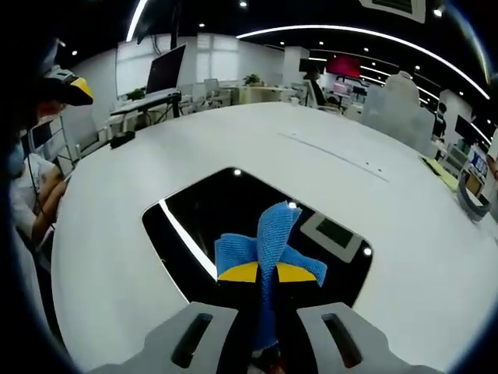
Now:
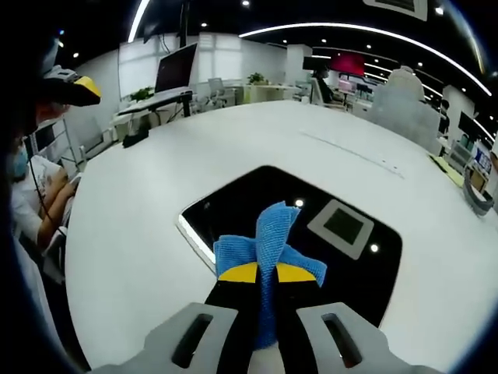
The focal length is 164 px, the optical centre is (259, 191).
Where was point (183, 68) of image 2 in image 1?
[173, 69]
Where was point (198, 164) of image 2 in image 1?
[173, 167]
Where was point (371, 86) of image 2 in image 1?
[367, 89]
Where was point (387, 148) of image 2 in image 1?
[375, 151]
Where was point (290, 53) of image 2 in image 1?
[287, 55]
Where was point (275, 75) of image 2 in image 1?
[272, 76]
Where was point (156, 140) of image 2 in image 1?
[143, 142]
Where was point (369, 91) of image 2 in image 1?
[365, 94]
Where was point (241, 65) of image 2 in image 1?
[238, 66]
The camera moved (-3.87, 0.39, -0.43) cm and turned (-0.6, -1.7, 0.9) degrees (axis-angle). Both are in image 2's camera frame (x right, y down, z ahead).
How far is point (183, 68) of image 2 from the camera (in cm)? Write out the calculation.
Match in image 1: (173, 69)
Lens distortion: too large to triangulate
Depth ≈ 52.3 cm
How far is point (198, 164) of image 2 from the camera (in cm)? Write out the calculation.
Match in image 1: (173, 167)
Lens distortion: too large to triangulate
Depth ≈ 26.9 cm
